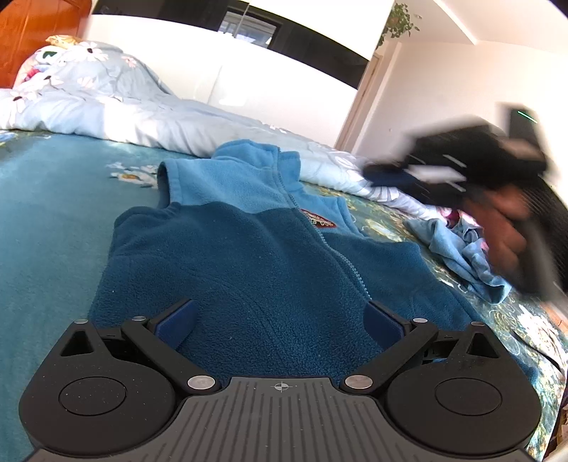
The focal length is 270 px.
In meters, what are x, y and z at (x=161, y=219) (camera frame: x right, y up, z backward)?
(-0.099, 0.021, -0.204)

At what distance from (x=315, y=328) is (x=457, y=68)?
311.6 cm

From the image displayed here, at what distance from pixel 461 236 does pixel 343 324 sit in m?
0.45

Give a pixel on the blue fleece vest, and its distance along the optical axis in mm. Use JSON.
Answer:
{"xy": [270, 256], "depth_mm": 209}

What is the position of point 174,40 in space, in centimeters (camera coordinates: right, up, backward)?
(-67.3, 129.0, -121.4)

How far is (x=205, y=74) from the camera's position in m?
1.41

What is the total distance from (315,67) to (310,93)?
0.21 m

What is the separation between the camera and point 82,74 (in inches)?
21.72

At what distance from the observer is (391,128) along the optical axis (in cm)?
279.2

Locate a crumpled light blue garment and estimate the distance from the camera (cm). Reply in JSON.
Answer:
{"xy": [458, 252], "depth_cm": 39.9}

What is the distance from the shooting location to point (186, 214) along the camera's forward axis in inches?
9.18

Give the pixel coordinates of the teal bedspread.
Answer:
[46, 227]

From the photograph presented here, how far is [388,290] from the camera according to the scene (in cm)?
23.5

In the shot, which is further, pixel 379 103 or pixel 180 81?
pixel 379 103

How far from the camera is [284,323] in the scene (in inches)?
5.94

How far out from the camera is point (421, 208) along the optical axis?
0.74 meters

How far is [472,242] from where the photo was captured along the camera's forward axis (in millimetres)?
391

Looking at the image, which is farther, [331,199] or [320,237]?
[331,199]

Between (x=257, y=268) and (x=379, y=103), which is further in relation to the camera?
(x=379, y=103)

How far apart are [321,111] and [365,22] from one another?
866 mm
